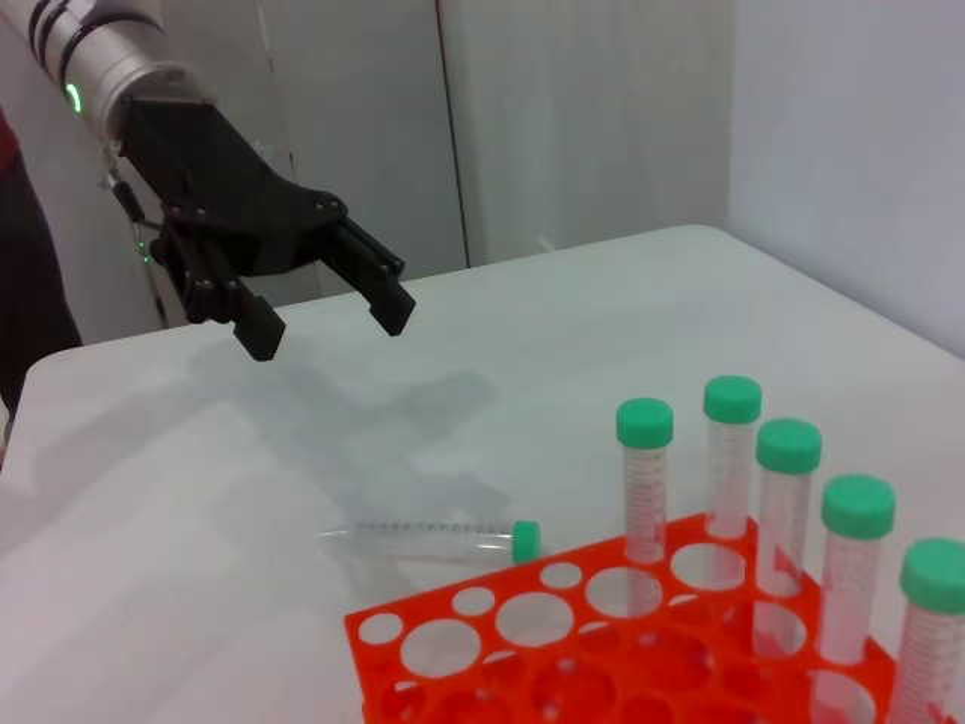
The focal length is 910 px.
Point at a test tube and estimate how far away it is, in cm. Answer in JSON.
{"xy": [732, 398], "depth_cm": 35.2}
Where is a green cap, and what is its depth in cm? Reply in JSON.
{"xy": [860, 501], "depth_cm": 28.9}
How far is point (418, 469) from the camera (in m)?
0.547
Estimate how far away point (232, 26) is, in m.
2.041
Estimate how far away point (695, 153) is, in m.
1.192
